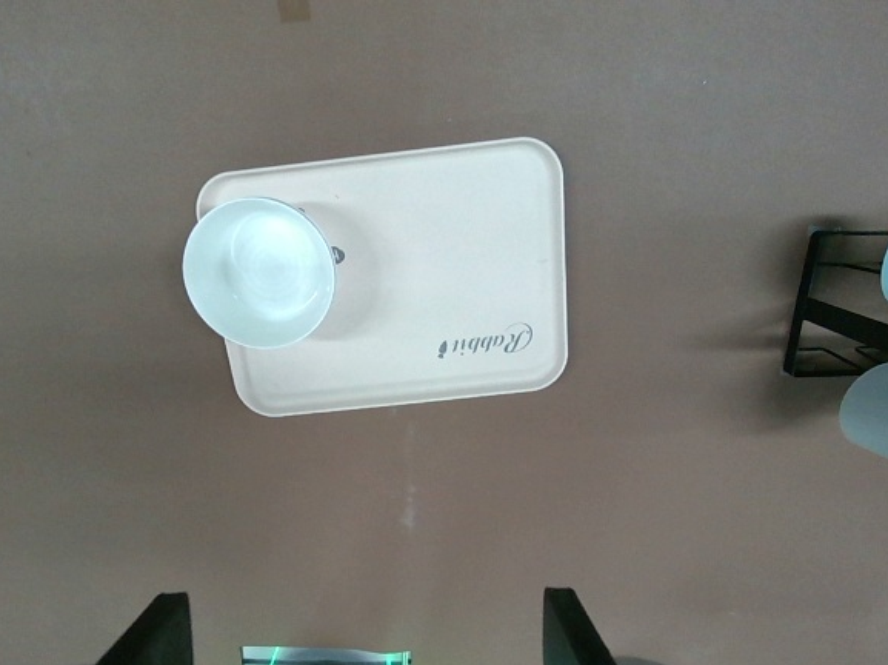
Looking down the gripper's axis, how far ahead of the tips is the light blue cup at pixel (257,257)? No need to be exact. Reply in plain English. Still 354 millimetres.
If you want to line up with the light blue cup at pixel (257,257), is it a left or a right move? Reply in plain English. Left, no doubt.
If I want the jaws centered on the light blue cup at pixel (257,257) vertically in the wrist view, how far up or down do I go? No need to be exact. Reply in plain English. Go 132 millimetres up.
